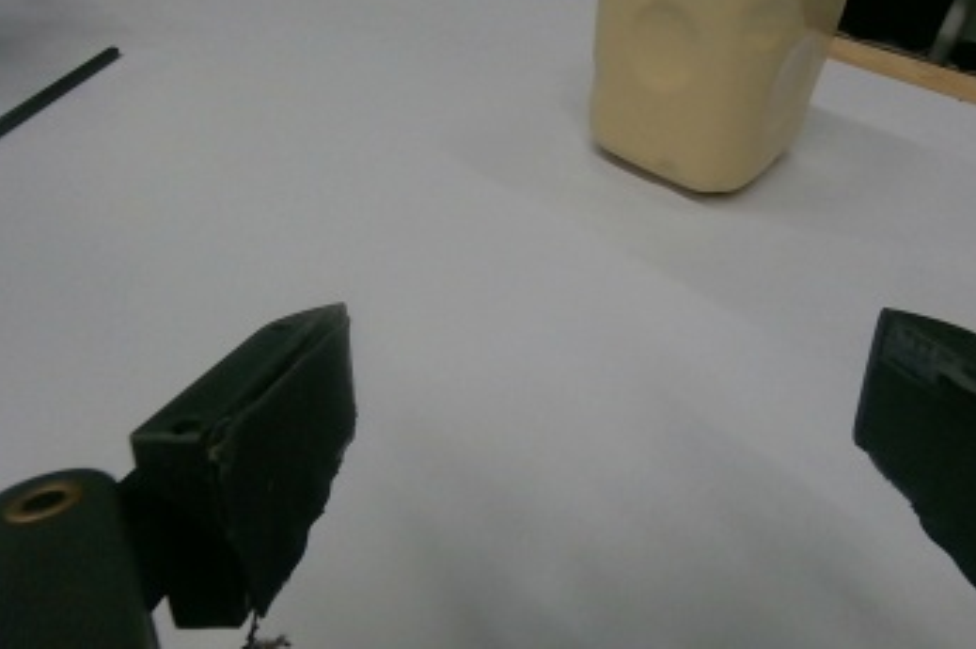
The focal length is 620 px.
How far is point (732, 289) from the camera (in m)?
0.231
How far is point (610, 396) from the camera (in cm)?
19.5
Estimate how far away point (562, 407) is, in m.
0.191
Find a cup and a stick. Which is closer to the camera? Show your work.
Cup: pixel (709, 71), depth ≈ 22.9 cm
Stick: pixel (29, 105), depth ≈ 31.5 cm
Depths: 22.9 < 31.5
Answer: cup
